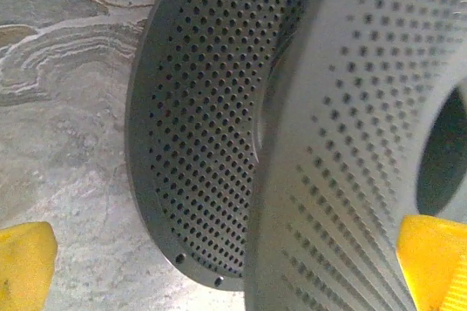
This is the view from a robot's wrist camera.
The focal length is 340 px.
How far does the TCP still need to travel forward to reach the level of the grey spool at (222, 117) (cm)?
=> About 5.5 centimetres
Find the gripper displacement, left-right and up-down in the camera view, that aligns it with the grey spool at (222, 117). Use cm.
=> 0.0 centimetres to the left, 0.9 centimetres up
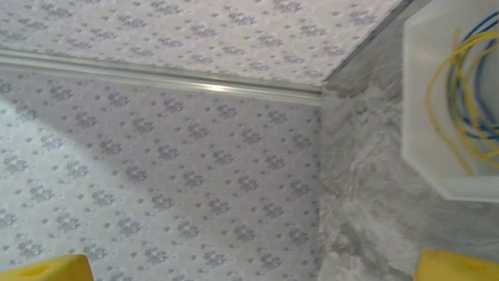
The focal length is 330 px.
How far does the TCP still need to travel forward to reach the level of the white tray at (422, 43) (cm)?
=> About 26.6 centimetres
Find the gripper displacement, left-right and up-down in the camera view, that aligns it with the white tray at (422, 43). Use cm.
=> 17.1 centimetres to the right, 2.5 centimetres up
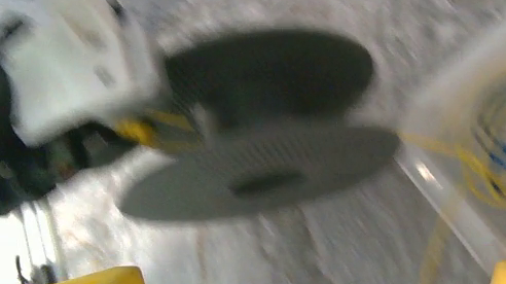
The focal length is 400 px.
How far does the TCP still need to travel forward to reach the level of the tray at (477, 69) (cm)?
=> About 19.6 centimetres
